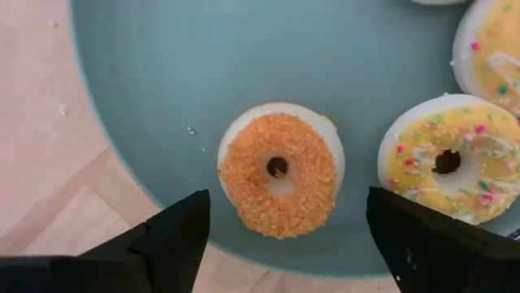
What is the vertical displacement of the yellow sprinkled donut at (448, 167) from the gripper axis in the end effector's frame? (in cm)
Up by 1.1 cm.
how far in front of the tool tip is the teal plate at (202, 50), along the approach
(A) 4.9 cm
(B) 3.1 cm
(B)
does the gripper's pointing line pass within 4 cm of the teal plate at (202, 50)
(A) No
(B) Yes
(A)
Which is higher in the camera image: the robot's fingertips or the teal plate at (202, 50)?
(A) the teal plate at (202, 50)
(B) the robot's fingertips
(A)
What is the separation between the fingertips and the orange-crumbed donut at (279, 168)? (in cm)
1.3 cm.
